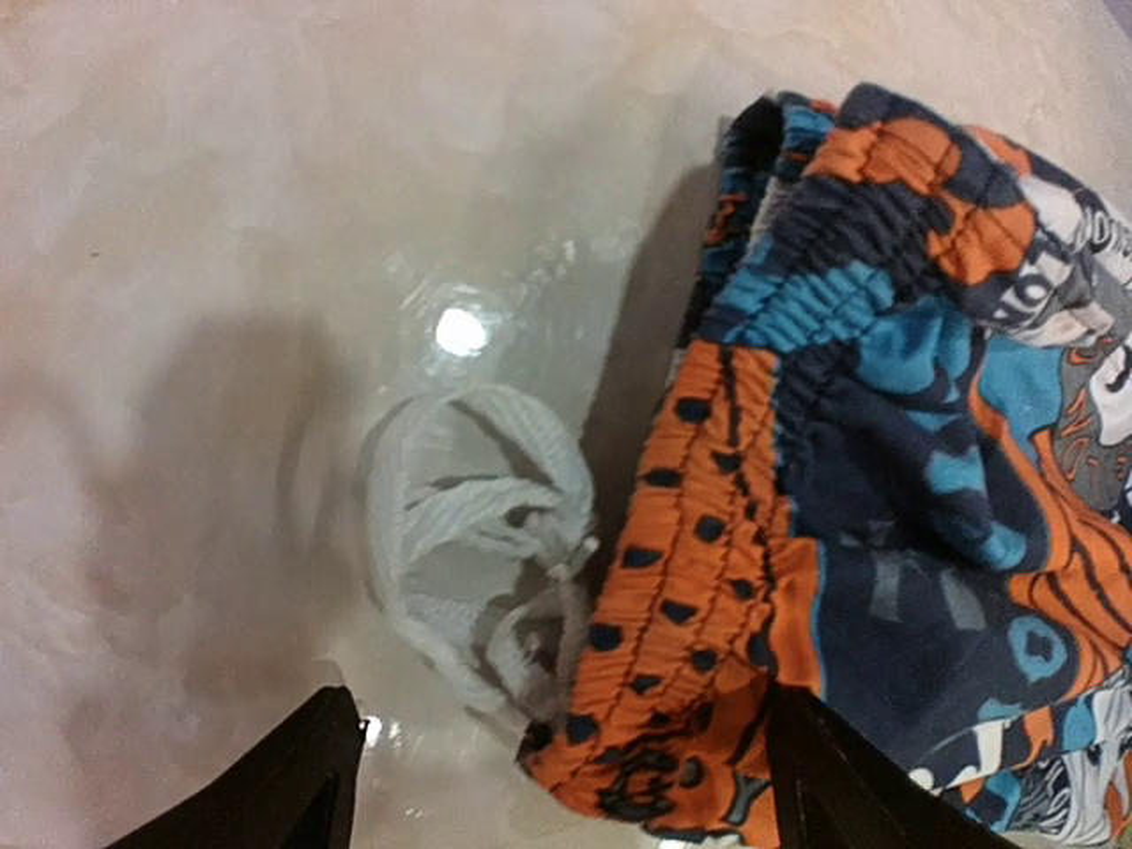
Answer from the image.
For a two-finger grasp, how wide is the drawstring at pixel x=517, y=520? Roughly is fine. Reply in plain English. Looks like 41mm.
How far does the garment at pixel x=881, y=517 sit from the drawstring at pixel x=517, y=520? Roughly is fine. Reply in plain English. Around 67mm, point to point.
